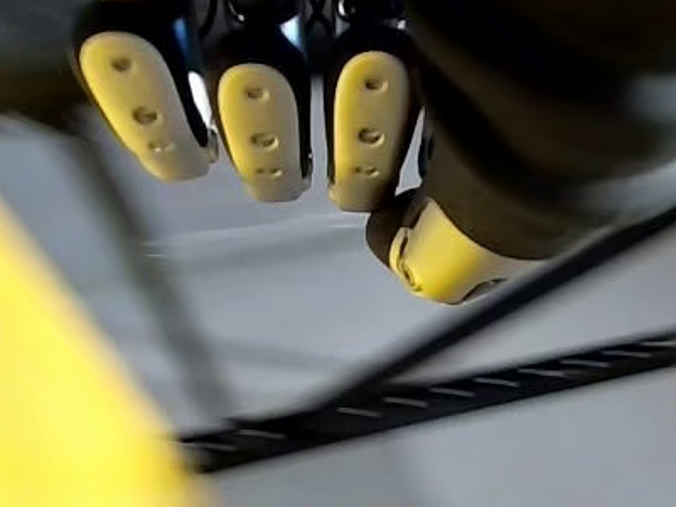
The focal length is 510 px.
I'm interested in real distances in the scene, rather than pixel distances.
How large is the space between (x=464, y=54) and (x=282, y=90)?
1.72 inches

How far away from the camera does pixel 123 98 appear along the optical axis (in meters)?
0.10

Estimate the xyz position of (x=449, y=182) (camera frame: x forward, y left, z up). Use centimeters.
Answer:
(8.4, -1.8, 1.2)

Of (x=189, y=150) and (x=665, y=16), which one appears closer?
(x=665, y=16)

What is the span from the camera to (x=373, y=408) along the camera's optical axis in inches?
21.76

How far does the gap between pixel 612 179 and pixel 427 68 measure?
0.03m

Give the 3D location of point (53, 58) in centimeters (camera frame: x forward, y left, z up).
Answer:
(17.9, 9.7, 6.7)

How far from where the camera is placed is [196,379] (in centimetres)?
85.8

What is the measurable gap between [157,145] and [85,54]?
0.078 ft

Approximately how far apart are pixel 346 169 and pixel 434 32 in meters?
0.04

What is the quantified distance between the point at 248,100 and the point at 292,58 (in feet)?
0.04

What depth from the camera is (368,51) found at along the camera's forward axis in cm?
8.9

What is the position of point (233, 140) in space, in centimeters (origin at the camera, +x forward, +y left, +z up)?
(10.4, 2.1, 2.3)

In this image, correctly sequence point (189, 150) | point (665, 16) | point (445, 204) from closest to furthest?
point (665, 16)
point (445, 204)
point (189, 150)

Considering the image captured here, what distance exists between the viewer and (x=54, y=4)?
7.56 inches

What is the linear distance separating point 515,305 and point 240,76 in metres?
0.40

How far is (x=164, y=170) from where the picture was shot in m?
0.11

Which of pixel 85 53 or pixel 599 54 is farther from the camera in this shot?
pixel 85 53

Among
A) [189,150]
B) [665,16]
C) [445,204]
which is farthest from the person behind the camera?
[189,150]

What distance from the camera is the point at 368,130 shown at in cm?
9.7

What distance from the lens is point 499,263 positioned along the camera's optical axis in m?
0.09

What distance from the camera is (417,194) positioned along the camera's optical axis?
0.10 m

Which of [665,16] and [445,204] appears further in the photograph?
[445,204]
